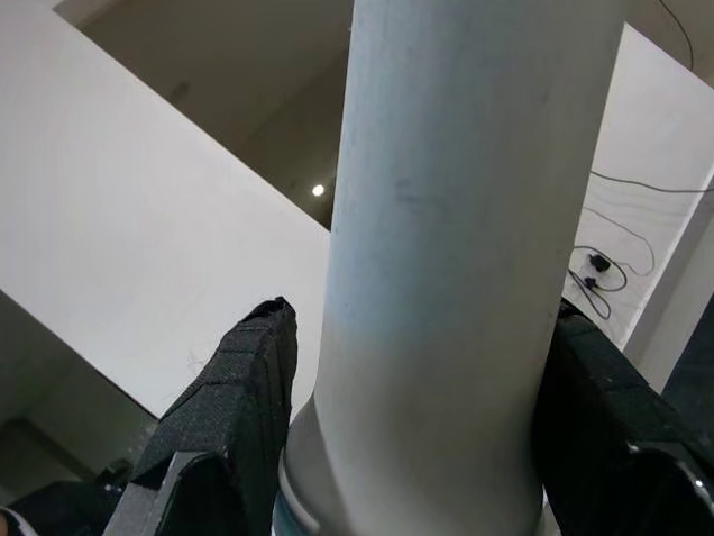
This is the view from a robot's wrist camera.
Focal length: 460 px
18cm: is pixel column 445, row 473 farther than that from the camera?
No.
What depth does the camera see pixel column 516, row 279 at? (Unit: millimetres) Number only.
64
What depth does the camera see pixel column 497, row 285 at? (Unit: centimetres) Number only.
6.3
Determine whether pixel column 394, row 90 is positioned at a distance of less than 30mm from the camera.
No.
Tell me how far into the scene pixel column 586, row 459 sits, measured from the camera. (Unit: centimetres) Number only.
6.7
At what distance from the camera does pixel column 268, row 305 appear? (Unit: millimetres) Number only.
91
